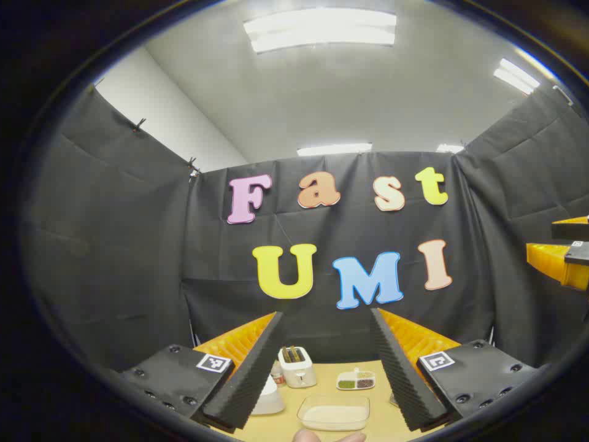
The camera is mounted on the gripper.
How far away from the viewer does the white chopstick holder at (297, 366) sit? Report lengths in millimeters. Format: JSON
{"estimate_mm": 616}
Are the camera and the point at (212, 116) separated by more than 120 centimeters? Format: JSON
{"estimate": true}
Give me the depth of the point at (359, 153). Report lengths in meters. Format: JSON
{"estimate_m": 1.193}
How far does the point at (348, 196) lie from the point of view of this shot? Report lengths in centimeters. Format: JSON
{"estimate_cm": 111.3}
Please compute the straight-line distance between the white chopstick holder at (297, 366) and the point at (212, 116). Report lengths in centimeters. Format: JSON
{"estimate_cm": 340.4}
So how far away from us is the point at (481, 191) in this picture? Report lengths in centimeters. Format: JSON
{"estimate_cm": 68.9}
